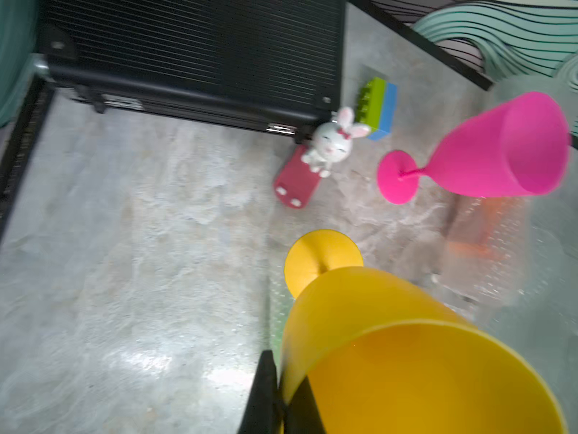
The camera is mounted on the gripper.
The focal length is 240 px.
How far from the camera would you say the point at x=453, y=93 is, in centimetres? The depth is 41.3 cm.
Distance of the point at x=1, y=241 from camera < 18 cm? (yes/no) no
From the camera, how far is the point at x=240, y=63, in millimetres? Somewhere near 255 mm.
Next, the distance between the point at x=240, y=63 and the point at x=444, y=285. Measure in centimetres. It's about 42.0 cm.
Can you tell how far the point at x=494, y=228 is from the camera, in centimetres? Roughly 35.0 cm from the viewpoint.
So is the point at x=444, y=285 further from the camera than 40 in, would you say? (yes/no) no
